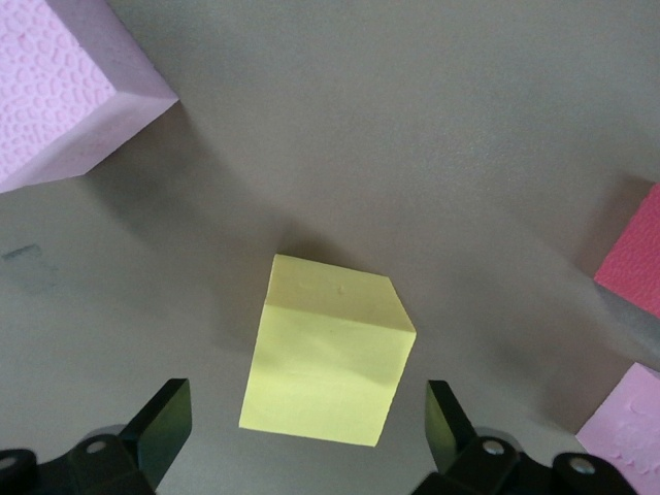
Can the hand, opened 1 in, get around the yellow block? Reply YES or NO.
NO
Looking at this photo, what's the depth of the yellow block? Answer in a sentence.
That's 6.0 in.
